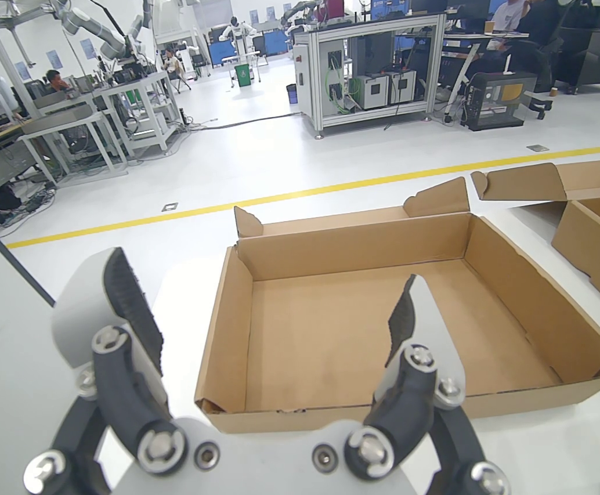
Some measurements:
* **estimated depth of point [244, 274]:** 0.37 meters
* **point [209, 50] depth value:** 5.71 meters
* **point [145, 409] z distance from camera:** 0.06 meters
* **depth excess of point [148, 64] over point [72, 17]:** 1.23 meters
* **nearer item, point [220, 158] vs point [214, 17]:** point [220, 158]
